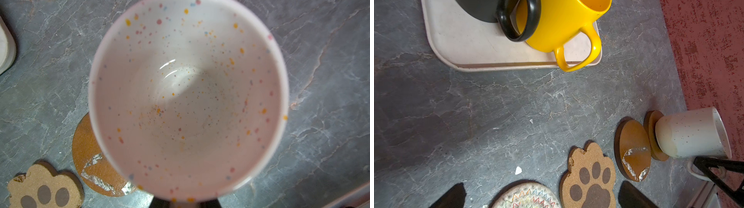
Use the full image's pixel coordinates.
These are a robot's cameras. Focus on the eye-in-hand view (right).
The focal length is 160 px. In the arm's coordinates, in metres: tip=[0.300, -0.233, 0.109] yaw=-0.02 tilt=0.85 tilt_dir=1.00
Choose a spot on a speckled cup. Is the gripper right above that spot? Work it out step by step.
Speckled cup: pixel (692, 132)
Where the gripper would land: (494, 167)
Gap right in the image ~ 0.333 m
Gap up in the image ~ 0.041 m
Image right, in the arm's axes = (cos(yaw), sin(yaw)) = (cos(-0.02), sin(-0.02)) = (1.000, -0.020)
Image up, in the arm's axes = (-sin(yaw), cos(yaw)) = (0.020, 1.000)
Move = gap right * image right + gap up * image up = 0.333 * (1.000, -0.020) + 0.041 * (0.020, 1.000) = (0.334, 0.034) m
Target = tip + move = (0.300, -0.233) + (0.334, 0.034) = (0.634, -0.199) m
Length of the move = sqrt(0.334**2 + 0.034**2) = 0.336 m
Lined up (within 0.02 m)? 0.336 >= 0.02, so no
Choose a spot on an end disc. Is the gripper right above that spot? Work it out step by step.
End disc: pixel (649, 129)
Where the gripper would land: (494, 167)
Gap right in the image ~ 0.333 m
Gap up in the image ~ 0.049 m
Image right, in the arm's axes = (cos(yaw), sin(yaw)) = (cos(-0.02), sin(-0.02)) = (1.000, -0.020)
Image up, in the arm's axes = (-sin(yaw), cos(yaw)) = (0.020, 1.000)
Move = gap right * image right + gap up * image up = 0.333 * (1.000, -0.020) + 0.049 * (0.020, 1.000) = (0.334, 0.042) m
Target = tip + move = (0.300, -0.233) + (0.334, 0.042) = (0.634, -0.191) m
Length of the move = sqrt(0.334**2 + 0.042**2) = 0.337 m
Lined up (within 0.02 m)? 0.337 >= 0.02, so no
